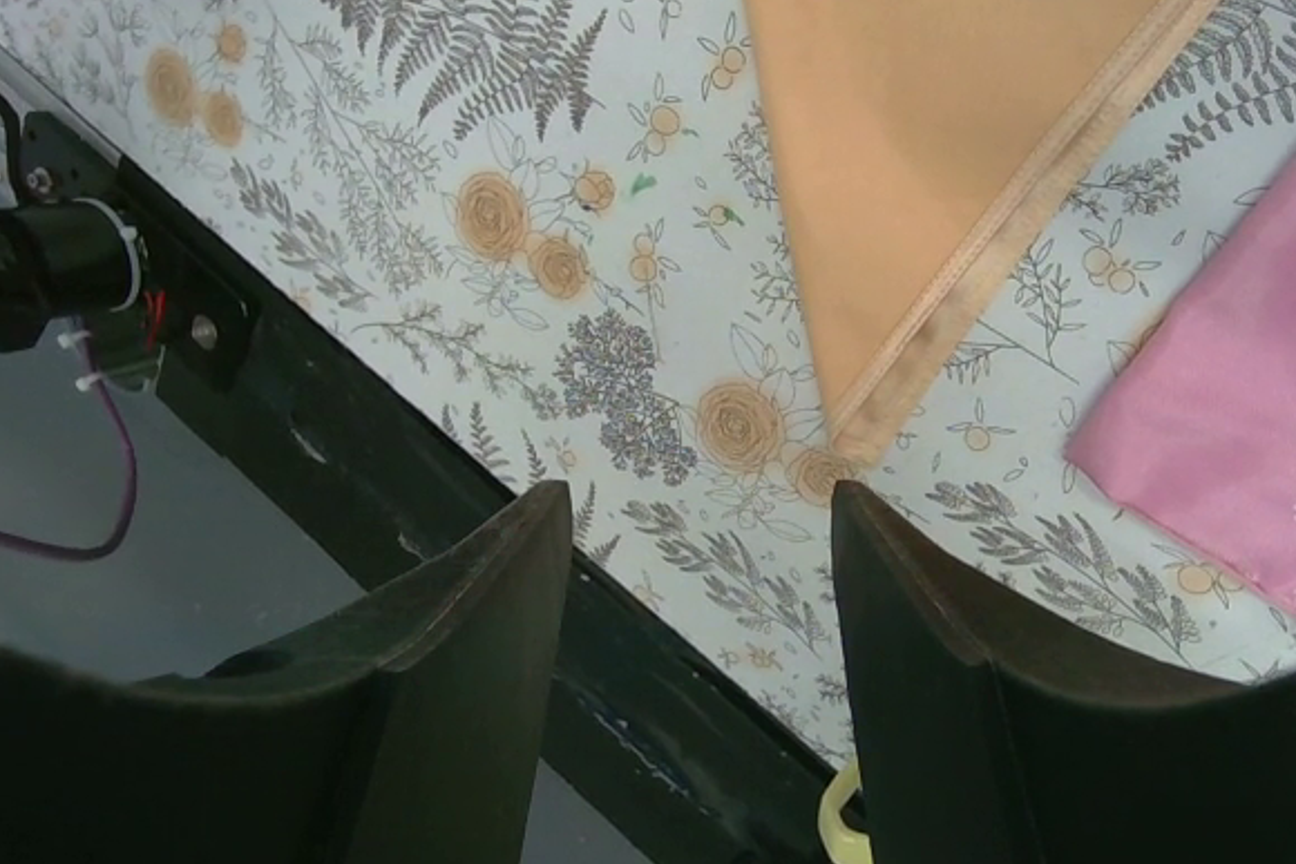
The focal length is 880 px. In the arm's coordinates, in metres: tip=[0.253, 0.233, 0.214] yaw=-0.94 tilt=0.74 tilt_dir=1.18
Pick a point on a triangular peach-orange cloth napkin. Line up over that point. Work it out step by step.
Triangular peach-orange cloth napkin: at (966, 7)
Going straight down, the gripper lands at: (934, 316)
Offset right in the image ≈ 0.003 m
Offset up in the image ≈ 0.104 m
Image right, in the arm's axes = (cos(yaw), sin(yaw)) = (cos(-0.94), sin(-0.94)) = (0.590, -0.808)
Image up, in the arm's axes = (-sin(yaw), cos(yaw)) = (0.808, 0.590)
Move = offset right × image right + offset up × image up = 0.003 × (0.590, -0.808) + 0.104 × (0.808, 0.590) = (0.086, 0.059) m
Goal = tip + move = (0.253, 0.233) + (0.086, 0.059) = (0.339, 0.292) m
Distance to move = √(0.086² + 0.059²) = 0.104 m
Lined up before the move (within 0.02 m)? 0.104 ≥ 0.02, so no
